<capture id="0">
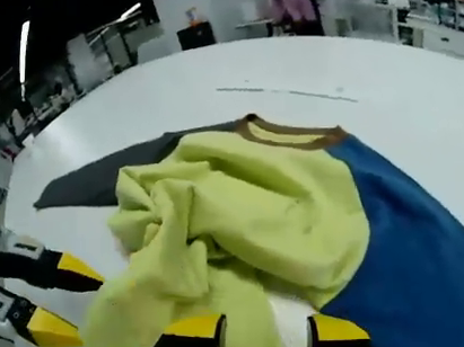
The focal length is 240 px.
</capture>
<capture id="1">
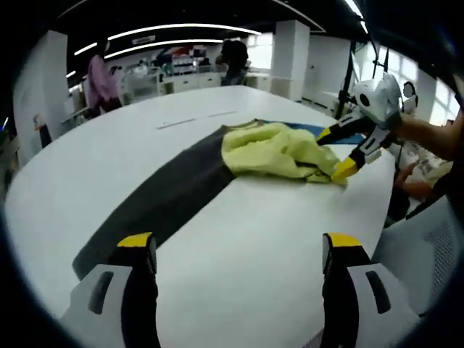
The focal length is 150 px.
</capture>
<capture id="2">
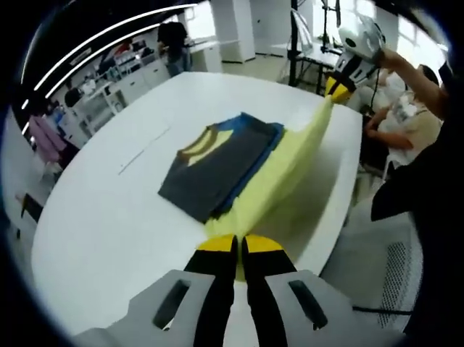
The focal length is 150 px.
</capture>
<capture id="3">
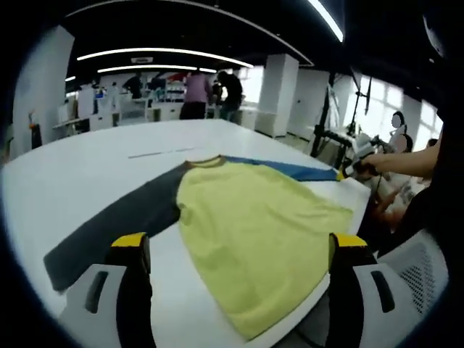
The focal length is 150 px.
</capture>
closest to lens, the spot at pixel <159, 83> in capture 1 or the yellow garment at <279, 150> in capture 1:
The yellow garment at <279, 150> in capture 1.
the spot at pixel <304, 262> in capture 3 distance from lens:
19.5 centimeters.
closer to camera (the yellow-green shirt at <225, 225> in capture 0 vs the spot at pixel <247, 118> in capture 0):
The yellow-green shirt at <225, 225> in capture 0.
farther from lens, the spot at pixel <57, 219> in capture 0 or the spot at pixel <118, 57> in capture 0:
The spot at pixel <118, 57> in capture 0.
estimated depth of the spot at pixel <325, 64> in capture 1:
320.5 centimeters.
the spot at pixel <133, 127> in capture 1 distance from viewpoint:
45.9 centimeters.
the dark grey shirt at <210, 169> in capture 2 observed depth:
34.6 centimeters.
